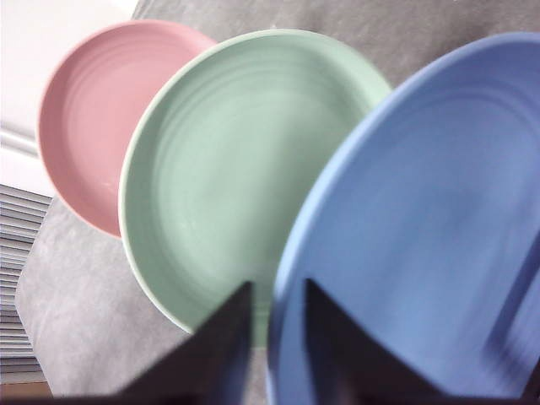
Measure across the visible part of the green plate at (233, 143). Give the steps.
Physical size ≈ 17.8 cm
Edge pixels: (162, 312), (301, 31)
Apparent size = √((301 − 162)² + (312 − 31)²) = 313 px
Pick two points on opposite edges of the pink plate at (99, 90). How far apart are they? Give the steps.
Physical size ≈ 16.9 cm
Edge pixels: (64, 199), (153, 20)
Apparent size = √((153 − 64)² + (199 − 20)²) = 200 px
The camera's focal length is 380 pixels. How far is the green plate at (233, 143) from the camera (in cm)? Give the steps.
Distance from the camera = focal length × physical size / apparent size = 380 × 17.8 / 313 = 21.6 cm
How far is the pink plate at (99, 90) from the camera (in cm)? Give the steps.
Distance from the camera = focal length × physical size / apparent size = 380 × 16.9 / 200 = 32.1 cm
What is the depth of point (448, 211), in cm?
16.6
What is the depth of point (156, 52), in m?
0.340
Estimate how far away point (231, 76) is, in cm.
21.7
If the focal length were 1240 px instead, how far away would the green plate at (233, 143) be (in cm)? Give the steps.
Distance from the camera = focal length × physical size / apparent size = 1240 × 17.8 / 313 = 70.5 cm
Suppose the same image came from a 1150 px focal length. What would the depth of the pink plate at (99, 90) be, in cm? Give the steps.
Distance from the camera = focal length × physical size / apparent size = 1150 × 16.9 / 200 = 97.2 cm
